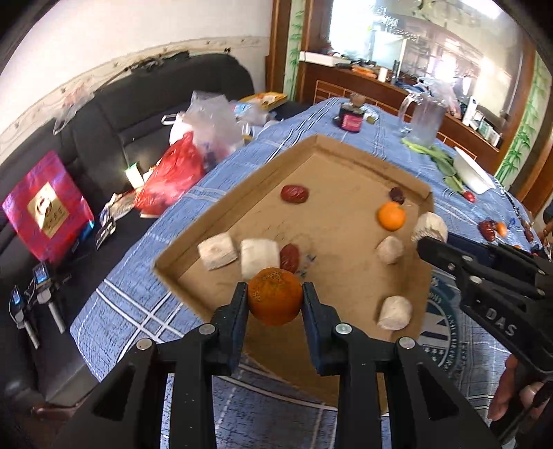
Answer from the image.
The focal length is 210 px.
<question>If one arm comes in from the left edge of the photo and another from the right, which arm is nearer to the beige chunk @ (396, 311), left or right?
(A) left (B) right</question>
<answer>(B) right</answer>
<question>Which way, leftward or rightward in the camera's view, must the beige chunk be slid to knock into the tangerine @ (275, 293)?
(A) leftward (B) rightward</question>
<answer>(A) leftward</answer>
